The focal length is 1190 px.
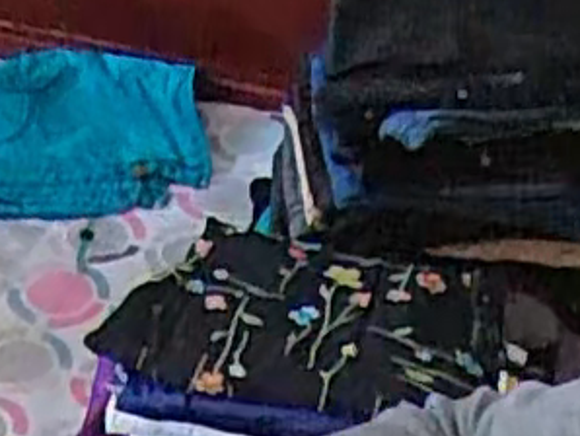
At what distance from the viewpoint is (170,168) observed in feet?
4.70

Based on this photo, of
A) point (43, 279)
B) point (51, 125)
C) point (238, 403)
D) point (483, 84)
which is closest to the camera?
point (238, 403)

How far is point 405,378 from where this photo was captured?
0.83 metres

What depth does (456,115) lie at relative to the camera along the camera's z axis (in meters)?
0.92

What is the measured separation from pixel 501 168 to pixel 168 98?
60.6 cm

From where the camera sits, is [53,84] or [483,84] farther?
[53,84]

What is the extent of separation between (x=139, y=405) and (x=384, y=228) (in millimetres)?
280

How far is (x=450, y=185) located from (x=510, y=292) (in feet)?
0.44

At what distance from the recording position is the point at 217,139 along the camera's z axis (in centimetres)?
146.8

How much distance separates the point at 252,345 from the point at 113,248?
52.9 cm

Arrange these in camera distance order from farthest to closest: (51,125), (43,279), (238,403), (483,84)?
1. (51,125)
2. (43,279)
3. (483,84)
4. (238,403)

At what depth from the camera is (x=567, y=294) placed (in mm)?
1077

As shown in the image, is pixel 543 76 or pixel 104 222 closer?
pixel 543 76

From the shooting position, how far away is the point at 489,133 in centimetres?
95.2

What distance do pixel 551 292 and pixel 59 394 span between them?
0.48m

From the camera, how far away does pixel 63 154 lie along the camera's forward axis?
57.04 inches

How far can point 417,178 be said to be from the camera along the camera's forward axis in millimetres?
991

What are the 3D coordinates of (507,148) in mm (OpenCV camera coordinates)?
(178, -57, 970)

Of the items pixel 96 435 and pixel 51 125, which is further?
pixel 51 125

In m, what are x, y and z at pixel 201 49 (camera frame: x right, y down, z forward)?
(-0.113, -0.215, 1.507)

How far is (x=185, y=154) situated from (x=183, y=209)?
0.09 metres

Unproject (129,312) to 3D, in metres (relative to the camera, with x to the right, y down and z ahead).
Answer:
(-0.116, 0.068, 0.872)

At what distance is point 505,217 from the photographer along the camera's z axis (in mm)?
1022
